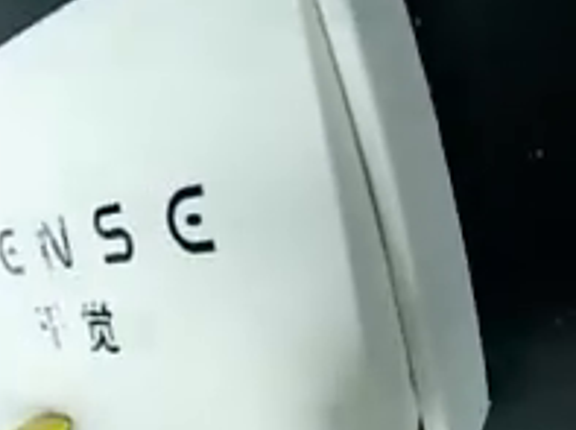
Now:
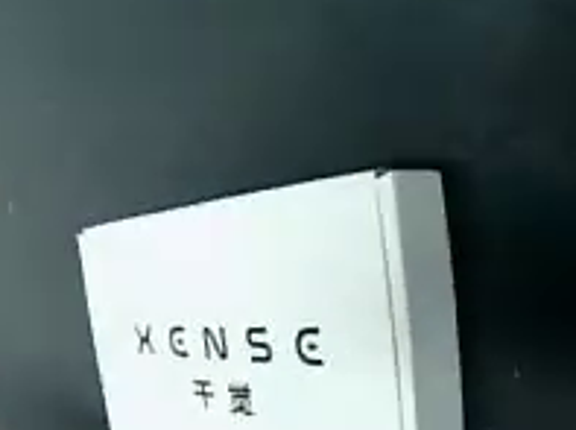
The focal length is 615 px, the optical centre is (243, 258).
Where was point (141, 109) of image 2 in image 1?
out of view
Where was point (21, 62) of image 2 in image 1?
out of view
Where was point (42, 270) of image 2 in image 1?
out of view
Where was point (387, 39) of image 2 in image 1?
out of view
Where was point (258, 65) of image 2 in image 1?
out of view
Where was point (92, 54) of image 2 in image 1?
out of view
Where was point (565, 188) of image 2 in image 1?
out of view
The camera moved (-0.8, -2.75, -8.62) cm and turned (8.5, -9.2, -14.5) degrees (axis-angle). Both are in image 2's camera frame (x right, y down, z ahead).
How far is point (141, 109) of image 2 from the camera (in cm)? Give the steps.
Same point in image 1: out of view, so can't triangulate
Depth ≈ 35.2 cm
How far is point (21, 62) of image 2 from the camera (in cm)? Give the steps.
Same point in image 1: out of view, so can't triangulate
Depth ≈ 45.6 cm
